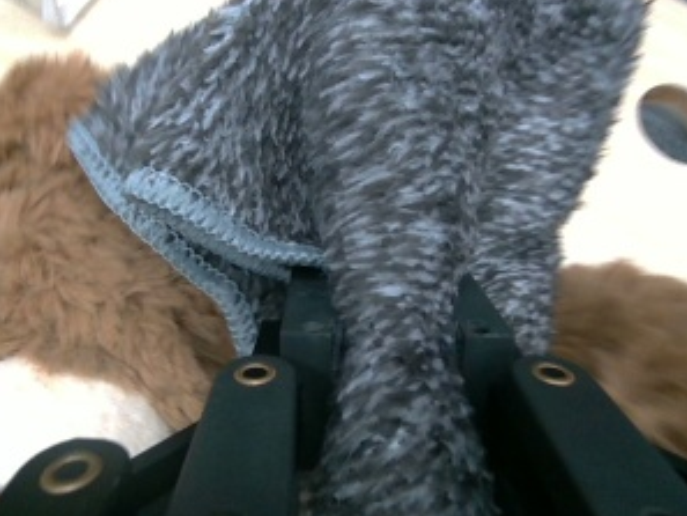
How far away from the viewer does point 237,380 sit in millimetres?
70

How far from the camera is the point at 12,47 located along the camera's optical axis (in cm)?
23.0

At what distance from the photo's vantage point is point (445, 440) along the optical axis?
7.0cm

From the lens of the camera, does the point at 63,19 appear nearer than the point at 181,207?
No

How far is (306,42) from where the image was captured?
3.53 inches

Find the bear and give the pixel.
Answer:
(40,285)

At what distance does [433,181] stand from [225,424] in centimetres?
4.9

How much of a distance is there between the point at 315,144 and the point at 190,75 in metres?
0.026

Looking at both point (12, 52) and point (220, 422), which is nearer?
point (220, 422)

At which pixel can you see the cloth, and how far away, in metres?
[387, 158], 0.083 metres

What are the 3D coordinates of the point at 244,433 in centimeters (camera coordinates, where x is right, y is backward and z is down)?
(-1.2, -5.9, 2.1)

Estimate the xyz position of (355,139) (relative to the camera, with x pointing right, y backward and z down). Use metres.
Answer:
(0.002, -0.084, -0.020)

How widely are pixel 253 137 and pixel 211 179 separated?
0.035ft

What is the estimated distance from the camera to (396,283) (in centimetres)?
7.9

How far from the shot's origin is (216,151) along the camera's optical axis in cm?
9.0

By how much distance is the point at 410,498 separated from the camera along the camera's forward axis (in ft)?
0.219

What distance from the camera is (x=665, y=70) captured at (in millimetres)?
287

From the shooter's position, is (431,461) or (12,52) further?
(12,52)
